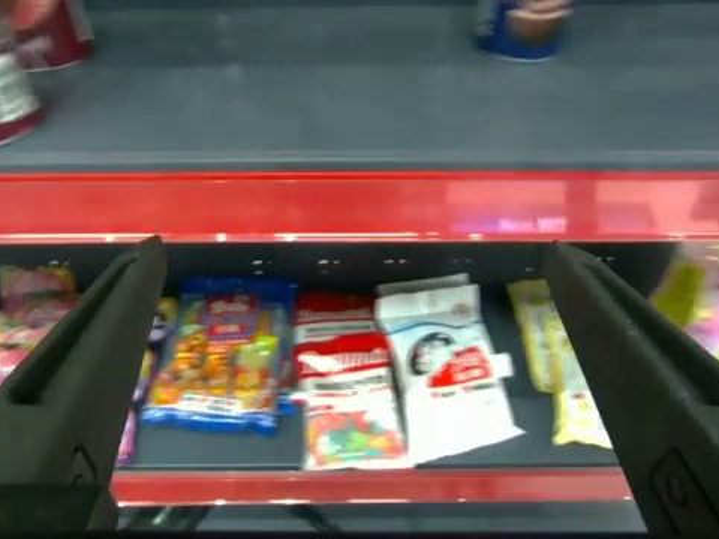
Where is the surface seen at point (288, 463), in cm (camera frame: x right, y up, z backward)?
(-8.5, -22.9, -56.7)

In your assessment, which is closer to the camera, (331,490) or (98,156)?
(98,156)

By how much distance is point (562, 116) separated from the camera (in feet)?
1.073

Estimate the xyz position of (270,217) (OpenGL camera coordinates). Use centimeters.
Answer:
(-5.1, 2.9, -27.8)

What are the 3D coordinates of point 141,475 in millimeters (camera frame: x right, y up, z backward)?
(-254, -240, -546)

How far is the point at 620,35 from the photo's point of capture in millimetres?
445

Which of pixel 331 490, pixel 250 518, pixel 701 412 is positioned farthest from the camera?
pixel 250 518

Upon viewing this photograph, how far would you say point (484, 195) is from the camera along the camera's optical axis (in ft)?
0.925

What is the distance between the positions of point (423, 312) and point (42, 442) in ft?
2.048

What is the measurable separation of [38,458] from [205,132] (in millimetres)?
265

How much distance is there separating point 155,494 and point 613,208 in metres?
0.559

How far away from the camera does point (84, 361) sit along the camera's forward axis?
0.264ft

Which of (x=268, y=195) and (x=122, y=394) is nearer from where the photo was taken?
(x=122, y=394)

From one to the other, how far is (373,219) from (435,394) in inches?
15.17

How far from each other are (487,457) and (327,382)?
8.29 inches

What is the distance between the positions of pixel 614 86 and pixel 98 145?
0.353 m

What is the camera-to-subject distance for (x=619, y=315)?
0.105 meters

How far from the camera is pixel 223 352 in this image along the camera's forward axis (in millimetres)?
633

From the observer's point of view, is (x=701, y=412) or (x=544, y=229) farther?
(x=544, y=229)

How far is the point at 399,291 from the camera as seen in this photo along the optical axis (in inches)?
27.96

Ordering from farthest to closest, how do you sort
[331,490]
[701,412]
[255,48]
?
[331,490] > [255,48] > [701,412]

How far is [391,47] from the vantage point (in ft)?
1.356

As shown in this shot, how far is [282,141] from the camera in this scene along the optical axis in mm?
292
